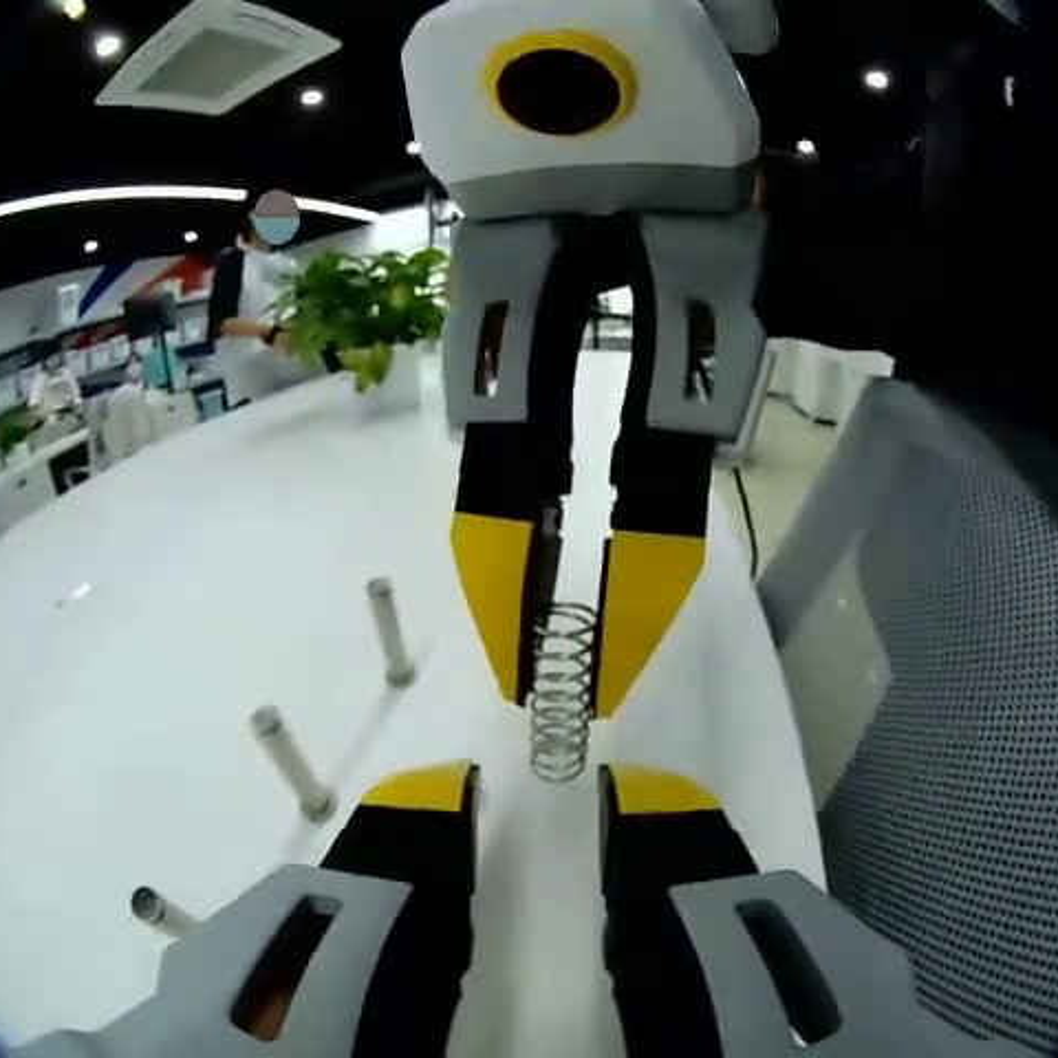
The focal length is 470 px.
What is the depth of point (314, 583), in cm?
30.5
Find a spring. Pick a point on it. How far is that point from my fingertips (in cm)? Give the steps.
Where the fingertips would meet: pixel (563, 763), depth ≈ 11.6 cm
Spring: pixel (563, 688), depth ≈ 11.2 cm
Ahead = object depth − fingertip depth = 11.2 − 11.6 = -0.4 cm
Right of the fingertips ≈ 0.0 cm
Down from the fingertips ≈ -2.3 cm
Distance = √(ahead² + right² + down²) = √((-0.4)² + 0.0² + (-2.3)²) = 2.3 cm
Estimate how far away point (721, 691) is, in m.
0.215
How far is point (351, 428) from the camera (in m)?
0.728
